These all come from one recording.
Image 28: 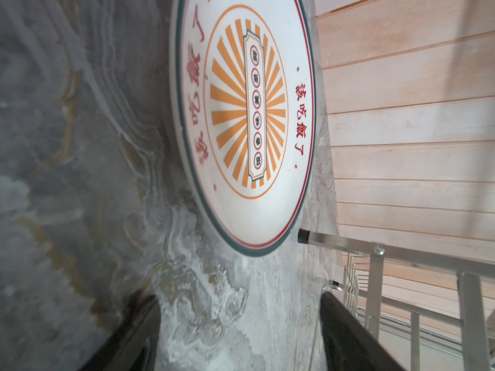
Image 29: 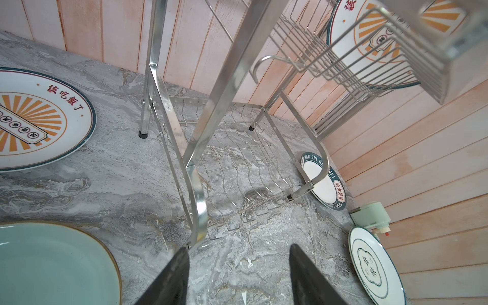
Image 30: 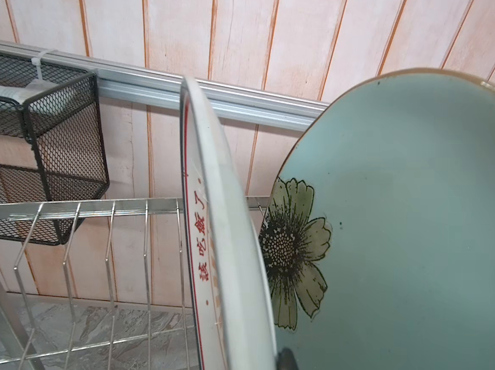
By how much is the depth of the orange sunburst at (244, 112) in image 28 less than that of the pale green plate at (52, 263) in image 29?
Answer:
63 mm.
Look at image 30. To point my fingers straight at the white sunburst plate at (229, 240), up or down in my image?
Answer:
Up.
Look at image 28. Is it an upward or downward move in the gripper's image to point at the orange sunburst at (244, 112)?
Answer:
Up.
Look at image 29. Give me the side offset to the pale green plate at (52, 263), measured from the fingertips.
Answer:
Left 218 mm.
